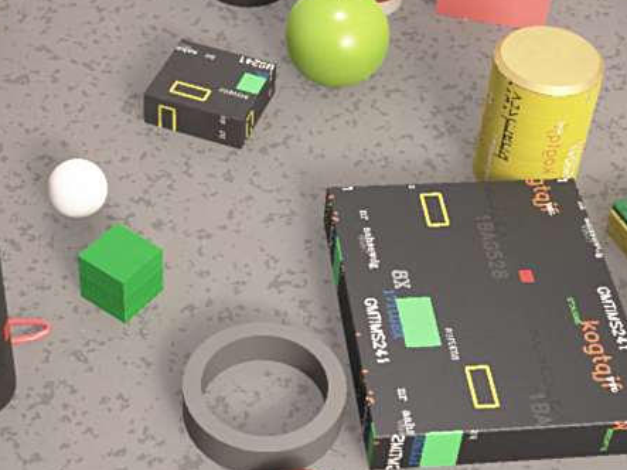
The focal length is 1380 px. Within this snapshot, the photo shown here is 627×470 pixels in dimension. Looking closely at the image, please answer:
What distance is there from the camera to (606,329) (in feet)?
2.812

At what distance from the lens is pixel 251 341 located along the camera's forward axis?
0.850m

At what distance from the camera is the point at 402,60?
1089 mm

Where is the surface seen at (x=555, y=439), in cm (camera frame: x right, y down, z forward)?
(14.1, 11.9, 81.1)

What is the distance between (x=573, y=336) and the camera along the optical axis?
2.793 ft

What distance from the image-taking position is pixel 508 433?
0.801 meters

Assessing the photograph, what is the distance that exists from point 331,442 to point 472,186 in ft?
0.727

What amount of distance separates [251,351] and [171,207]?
0.482ft

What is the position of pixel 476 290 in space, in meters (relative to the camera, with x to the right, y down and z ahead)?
(0.103, 0.035, 0.873)

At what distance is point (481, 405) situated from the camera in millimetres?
809

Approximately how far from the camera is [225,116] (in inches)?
38.72

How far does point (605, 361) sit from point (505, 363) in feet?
0.200

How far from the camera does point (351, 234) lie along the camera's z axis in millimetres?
901
